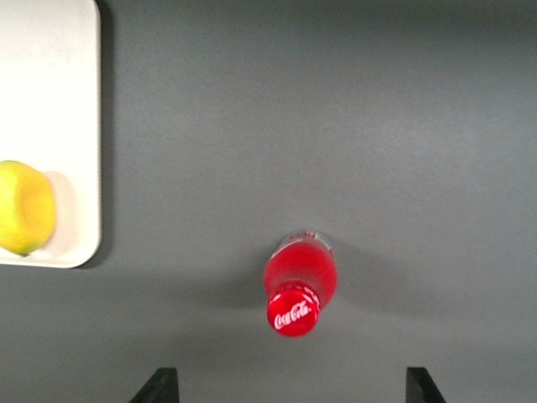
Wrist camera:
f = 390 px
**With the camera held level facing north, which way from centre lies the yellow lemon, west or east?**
west

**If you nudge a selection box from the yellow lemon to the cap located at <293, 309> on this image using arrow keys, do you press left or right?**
right

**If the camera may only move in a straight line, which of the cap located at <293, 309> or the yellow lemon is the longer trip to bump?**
the yellow lemon

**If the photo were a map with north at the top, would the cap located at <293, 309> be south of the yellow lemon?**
yes

